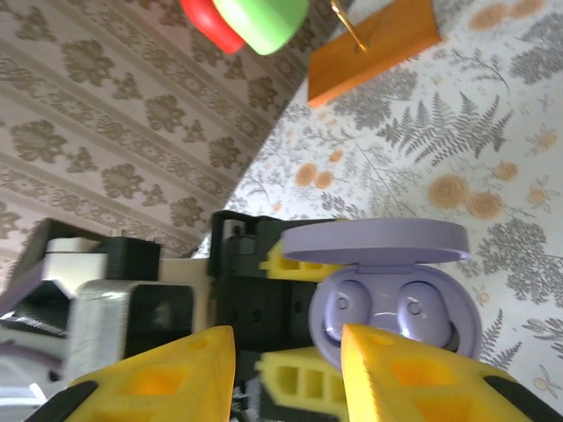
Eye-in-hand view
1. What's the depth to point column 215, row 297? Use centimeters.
16.9 cm from the camera.
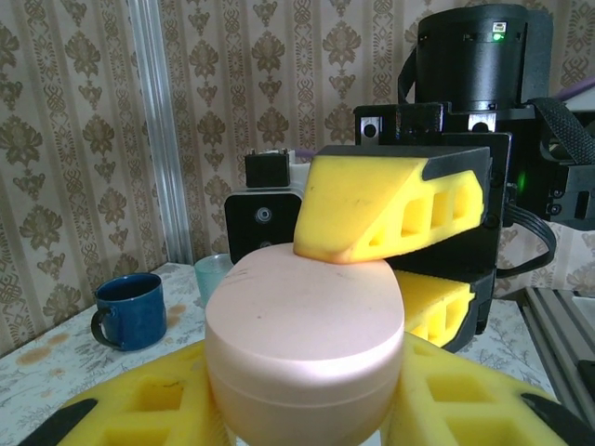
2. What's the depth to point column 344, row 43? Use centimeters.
63.0 cm from the camera.
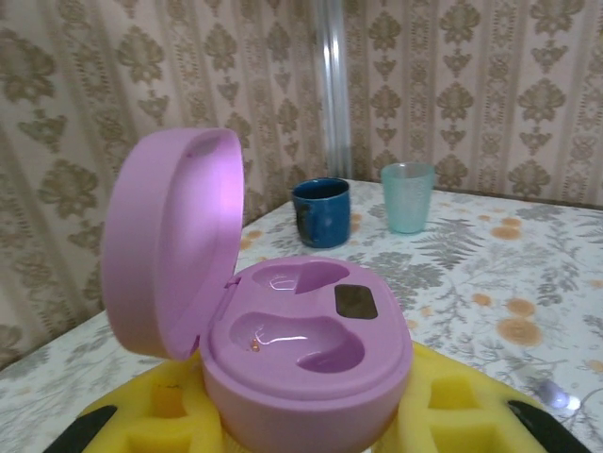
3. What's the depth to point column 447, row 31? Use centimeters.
64.9 cm from the camera.
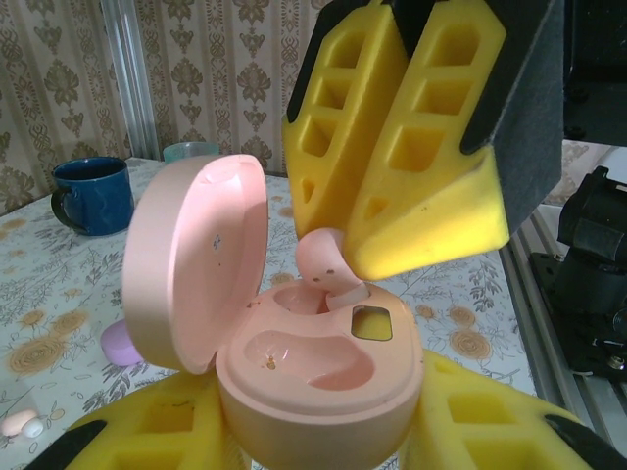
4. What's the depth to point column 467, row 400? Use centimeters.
6.8 cm from the camera.
